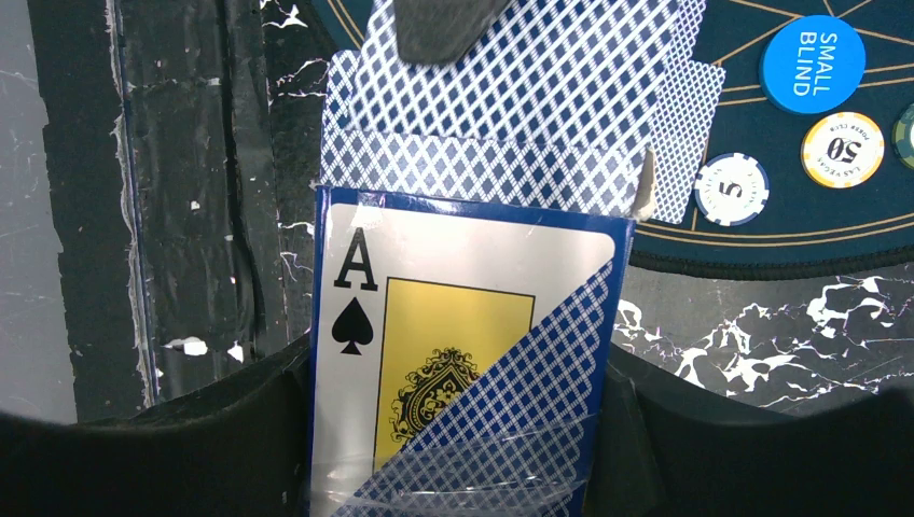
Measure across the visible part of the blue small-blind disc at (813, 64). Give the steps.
Actual size ≈ 5.1 cm
Opposite edges: (761, 64), (864, 64)
Apparent size = 864 - 761 = 103 px
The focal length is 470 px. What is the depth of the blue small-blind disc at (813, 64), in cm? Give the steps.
Depth = focal length × actual size / apparent size = 470 × 5.1 / 103 = 23.3 cm
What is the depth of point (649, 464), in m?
0.072
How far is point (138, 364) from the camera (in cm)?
30.2
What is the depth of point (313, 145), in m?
0.281
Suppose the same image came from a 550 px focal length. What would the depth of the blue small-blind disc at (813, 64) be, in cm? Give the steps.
Depth = focal length × actual size / apparent size = 550 × 5.1 / 103 = 27.2 cm
